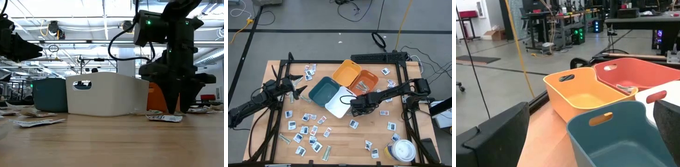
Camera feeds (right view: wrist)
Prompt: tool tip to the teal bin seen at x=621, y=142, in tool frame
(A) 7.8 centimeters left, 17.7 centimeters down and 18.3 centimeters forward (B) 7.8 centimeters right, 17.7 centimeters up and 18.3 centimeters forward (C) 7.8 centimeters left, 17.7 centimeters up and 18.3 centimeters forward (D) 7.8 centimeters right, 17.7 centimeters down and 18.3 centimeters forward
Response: (D)

